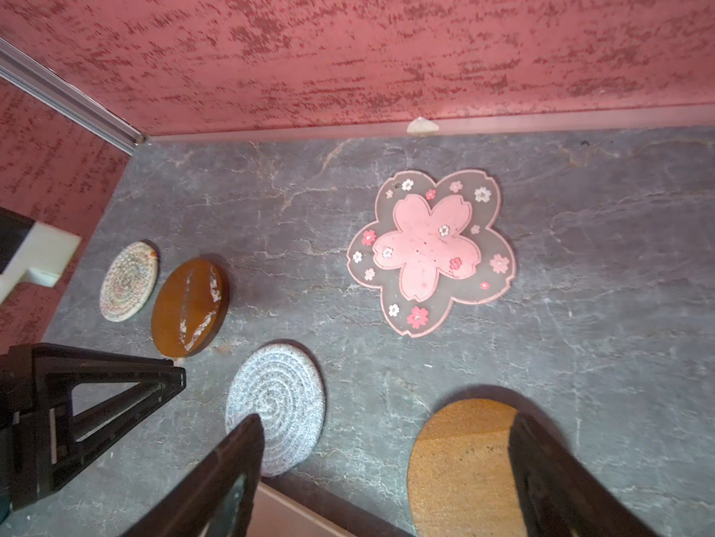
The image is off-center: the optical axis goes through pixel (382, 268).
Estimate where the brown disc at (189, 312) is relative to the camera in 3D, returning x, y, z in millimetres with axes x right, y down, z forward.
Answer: (-222, 53, 348)
